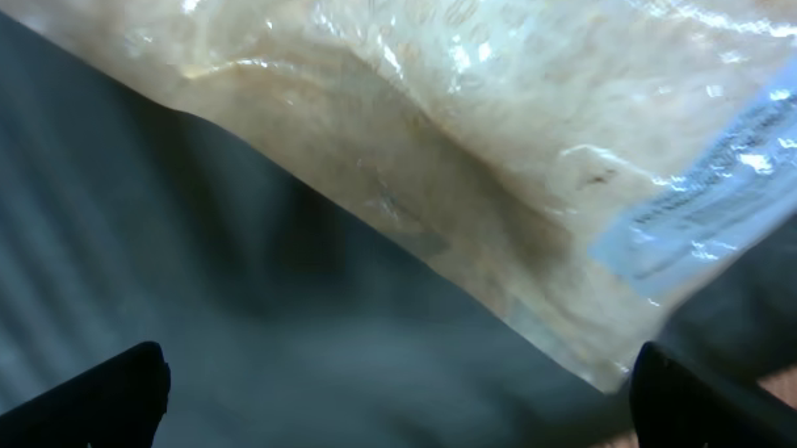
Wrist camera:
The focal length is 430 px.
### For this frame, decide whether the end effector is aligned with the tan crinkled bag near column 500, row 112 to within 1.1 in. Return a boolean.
False

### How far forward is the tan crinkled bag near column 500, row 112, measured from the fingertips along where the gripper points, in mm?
53

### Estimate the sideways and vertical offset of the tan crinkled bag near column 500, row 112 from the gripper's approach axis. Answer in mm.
36 to the right, 46 up

